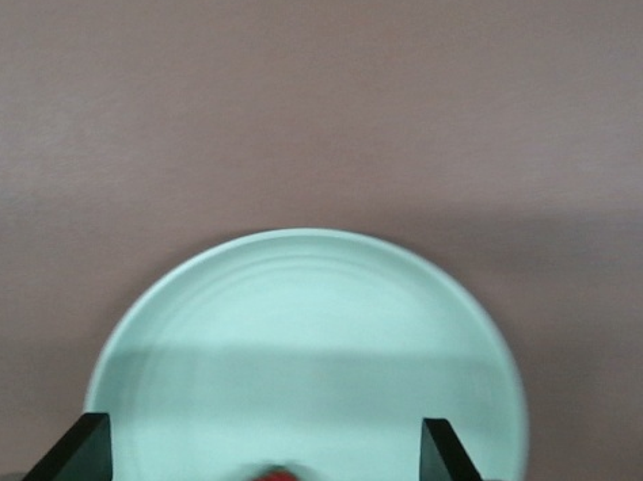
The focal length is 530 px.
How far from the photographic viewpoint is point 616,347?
263mm

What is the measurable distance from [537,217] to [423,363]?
8.9cm

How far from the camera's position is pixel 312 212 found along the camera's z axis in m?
0.25

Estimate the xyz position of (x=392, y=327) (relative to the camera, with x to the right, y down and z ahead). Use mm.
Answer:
(33, 41, 250)

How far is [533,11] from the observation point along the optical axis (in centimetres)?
24.7

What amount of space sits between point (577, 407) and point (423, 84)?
0.577ft

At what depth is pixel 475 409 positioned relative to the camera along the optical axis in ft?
0.82

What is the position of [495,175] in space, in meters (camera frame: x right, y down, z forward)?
(0.082, -0.031, 0.252)

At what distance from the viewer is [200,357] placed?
246mm

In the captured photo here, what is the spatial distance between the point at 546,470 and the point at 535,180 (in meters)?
0.15

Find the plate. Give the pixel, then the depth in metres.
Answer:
(309, 323), 0.249 metres

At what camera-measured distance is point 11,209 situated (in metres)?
0.24

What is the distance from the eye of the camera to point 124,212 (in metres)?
0.24

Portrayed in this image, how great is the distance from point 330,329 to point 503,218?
9.8 centimetres

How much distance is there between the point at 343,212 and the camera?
24.9cm
